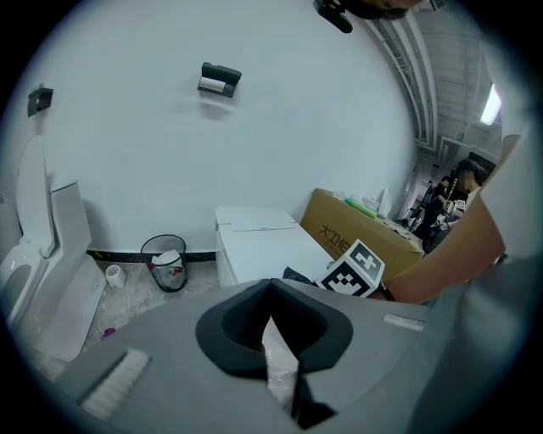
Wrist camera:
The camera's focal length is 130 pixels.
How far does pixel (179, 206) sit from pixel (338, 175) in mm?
1177

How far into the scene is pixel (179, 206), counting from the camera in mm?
602

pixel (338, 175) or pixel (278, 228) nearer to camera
pixel (278, 228)

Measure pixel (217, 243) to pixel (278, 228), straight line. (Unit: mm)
278

